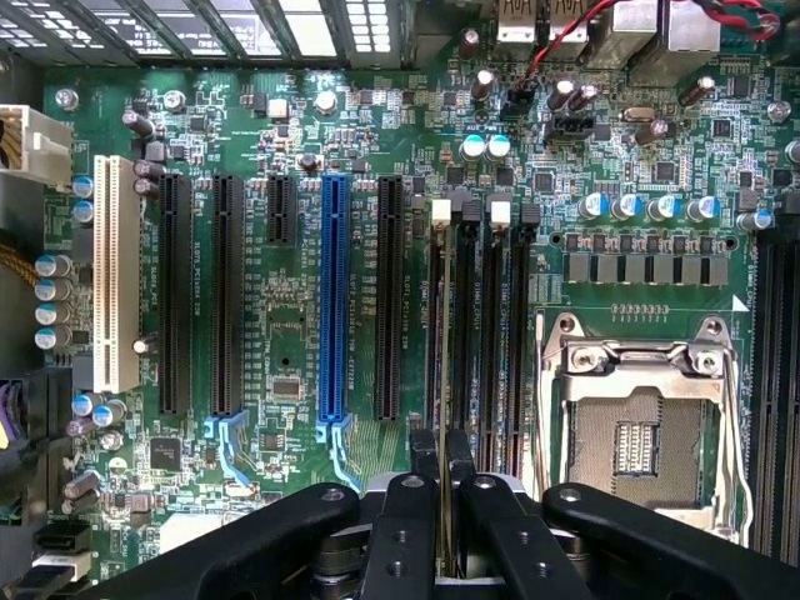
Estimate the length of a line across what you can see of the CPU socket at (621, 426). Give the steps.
Physical size ~ 7.6 cm
Edge pixels: (536, 425), (739, 428)
Size in the image = sqrt((739 - 536)**2 + (428 - 425)**2) = 203 px
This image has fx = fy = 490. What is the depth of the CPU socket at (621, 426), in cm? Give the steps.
Distance = focal length * physical size / size in the image = 490 * 7.6 / 203 = 18.3 cm
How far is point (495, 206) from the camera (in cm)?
16.8
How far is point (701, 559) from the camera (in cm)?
7.9
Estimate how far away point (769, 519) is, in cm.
18.6
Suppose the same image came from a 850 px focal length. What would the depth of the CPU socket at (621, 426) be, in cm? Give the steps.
Distance = focal length * physical size / size in the image = 850 * 7.6 / 203 = 31.8 cm
